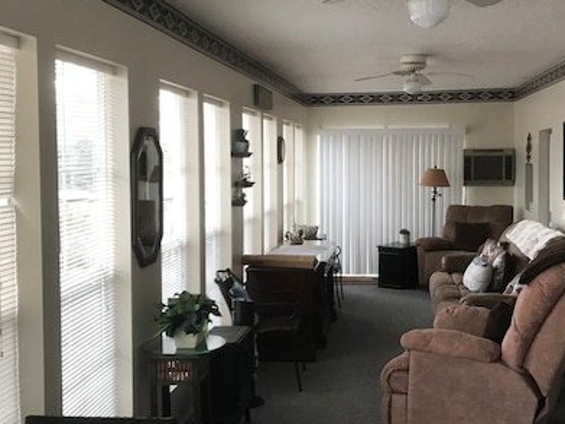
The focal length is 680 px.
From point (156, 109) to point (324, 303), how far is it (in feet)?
9.67

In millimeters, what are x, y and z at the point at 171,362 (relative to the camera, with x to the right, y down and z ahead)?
(-561, 766, 3549)

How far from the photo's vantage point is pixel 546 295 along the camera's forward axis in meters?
3.50

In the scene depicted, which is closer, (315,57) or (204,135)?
(204,135)

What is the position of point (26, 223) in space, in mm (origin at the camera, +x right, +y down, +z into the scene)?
(-991, 44, 2762)

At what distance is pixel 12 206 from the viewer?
274cm

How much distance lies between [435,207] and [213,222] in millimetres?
4453

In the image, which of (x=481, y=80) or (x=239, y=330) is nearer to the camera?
(x=239, y=330)

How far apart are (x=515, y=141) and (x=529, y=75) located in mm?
1590

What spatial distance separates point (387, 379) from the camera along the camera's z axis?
397 cm

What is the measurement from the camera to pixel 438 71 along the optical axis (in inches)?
265

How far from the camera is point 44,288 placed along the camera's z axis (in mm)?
2793

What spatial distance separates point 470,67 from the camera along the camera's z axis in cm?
654

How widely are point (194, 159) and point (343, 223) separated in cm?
489

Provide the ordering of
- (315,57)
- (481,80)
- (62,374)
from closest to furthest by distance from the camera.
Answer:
(62,374) → (315,57) → (481,80)

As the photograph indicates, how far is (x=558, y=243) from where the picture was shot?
3.70 meters

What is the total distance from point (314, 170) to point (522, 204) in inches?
111

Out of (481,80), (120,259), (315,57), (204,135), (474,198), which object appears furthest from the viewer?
(474,198)

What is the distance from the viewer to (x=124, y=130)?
139 inches

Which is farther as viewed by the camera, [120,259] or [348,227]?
[348,227]

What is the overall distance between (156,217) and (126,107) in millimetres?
684

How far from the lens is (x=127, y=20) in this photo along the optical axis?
350cm

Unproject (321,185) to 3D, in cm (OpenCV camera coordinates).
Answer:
(54, -36, 927)
